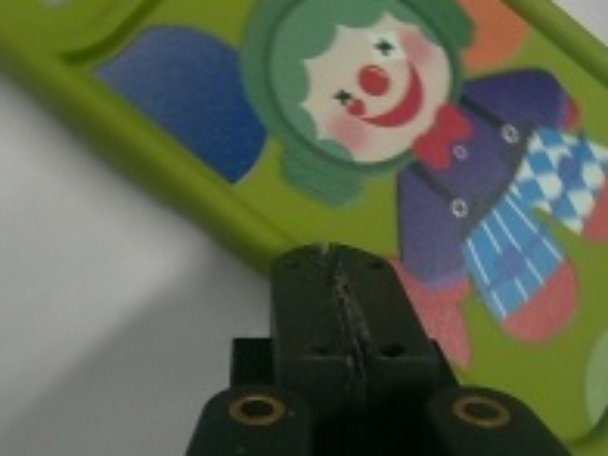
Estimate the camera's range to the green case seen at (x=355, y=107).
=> 12.2 cm.
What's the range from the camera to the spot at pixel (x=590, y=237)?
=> 12.9 cm.
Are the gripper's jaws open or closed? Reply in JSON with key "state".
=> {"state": "closed"}
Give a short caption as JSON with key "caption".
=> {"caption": "A black gripper over a green item decorated with a cartoon clown"}
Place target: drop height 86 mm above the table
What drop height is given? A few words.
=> 86 mm
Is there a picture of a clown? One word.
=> Yes
